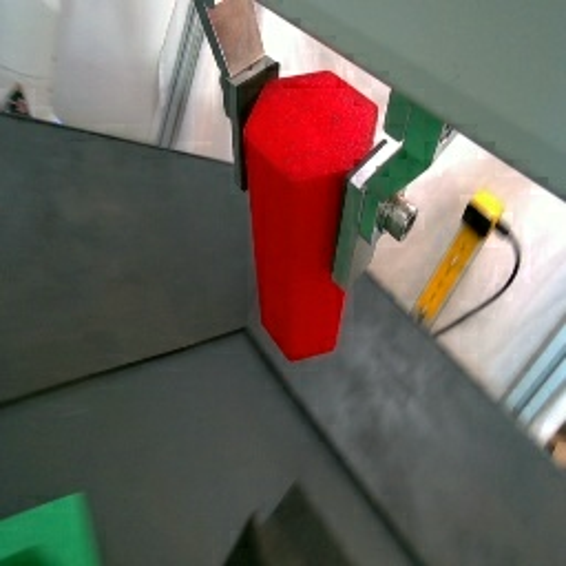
Q1. Need depth of the point at (71, 332) from the camera. Answer in centimetres. Format: JSON
A1. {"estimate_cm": 37.1}

Q2. Looking at this photo, is the point at (58, 162) or the point at (438, 432) farther from where the picture was taken? Format: JSON
A2. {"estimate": "point at (438, 432)"}

Q3. How far does the camera sit from the point at (120, 149) (centimetres)? Format: JSON
A3. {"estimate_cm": 42.4}

